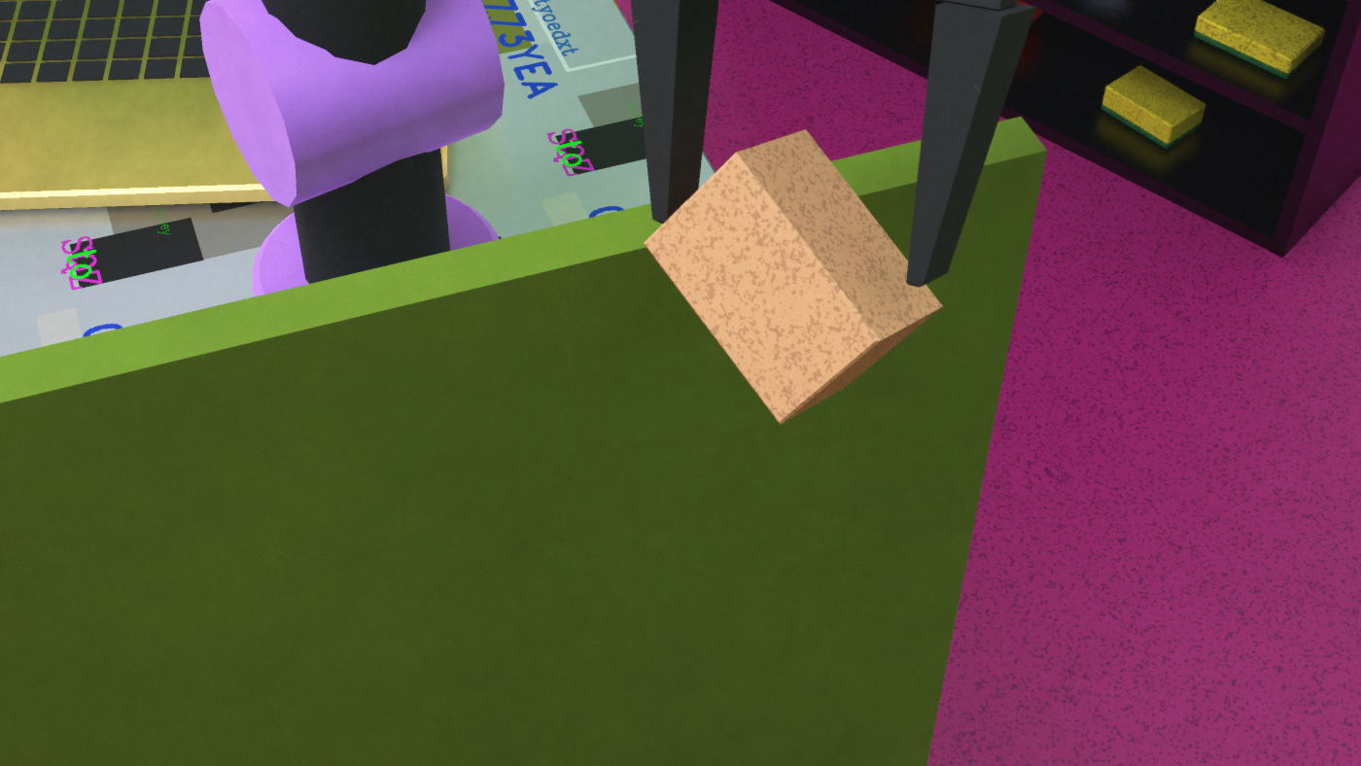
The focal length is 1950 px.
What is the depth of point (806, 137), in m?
0.57
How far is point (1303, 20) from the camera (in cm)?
207.4
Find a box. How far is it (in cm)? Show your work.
Position in the image: (790, 273)
Edge pixels: (713, 174), (865, 369)
Apparent span = sqrt((865 - 713)^2 + (369 - 174)^2) = 247 px
True span ≈ 7.0 cm
Depth = focal length * true span / apparent span = 1950 * 7.0 / 247 = 55.3 cm
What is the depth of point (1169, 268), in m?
2.11
